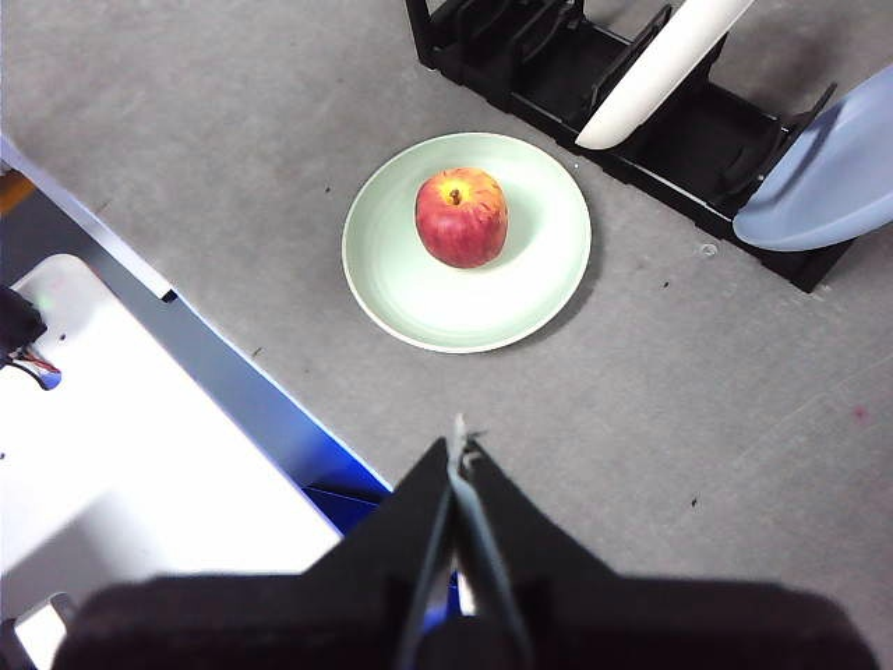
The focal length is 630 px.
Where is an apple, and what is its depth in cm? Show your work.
Pixel: (461, 203)
Edge pixels: (461, 168), (461, 267)
Apparent size = 267 − 168 = 99 px
Actual size ≈ 7.4 cm
Distance from the camera = focal length × actual size / apparent size = 630 × 7.4 / 99 = 47.1 cm
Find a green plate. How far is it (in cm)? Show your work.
Pixel: (436, 306)
Edge pixels: (342, 242), (589, 242)
Apparent size = 589 − 342 = 247 px
Actual size ≈ 19.7 cm
Distance from the camera = focal length × actual size / apparent size = 630 × 19.7 / 247 = 50.2 cm
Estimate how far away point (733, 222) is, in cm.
47.3
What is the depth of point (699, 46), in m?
0.38
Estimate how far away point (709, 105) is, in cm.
54.0
